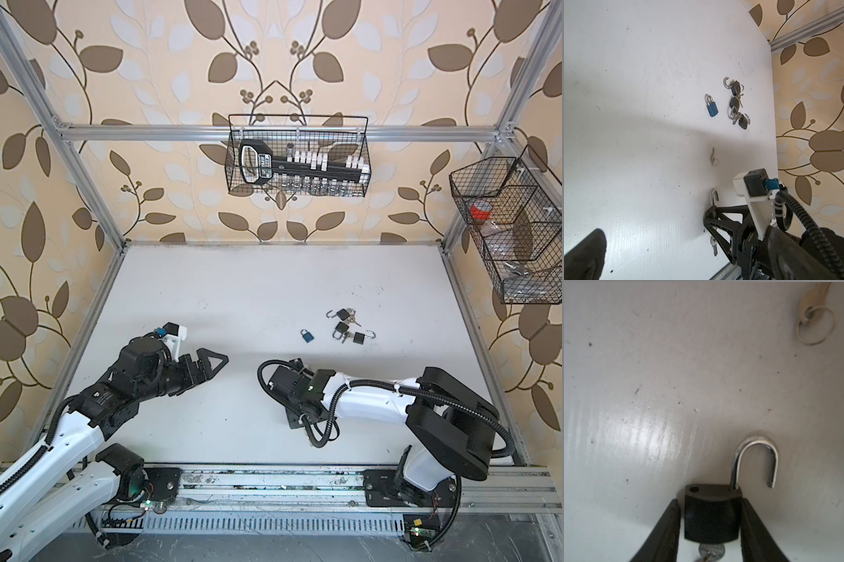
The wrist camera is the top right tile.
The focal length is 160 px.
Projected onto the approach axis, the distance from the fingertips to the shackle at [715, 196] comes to 21 cm.
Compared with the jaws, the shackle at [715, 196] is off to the right.
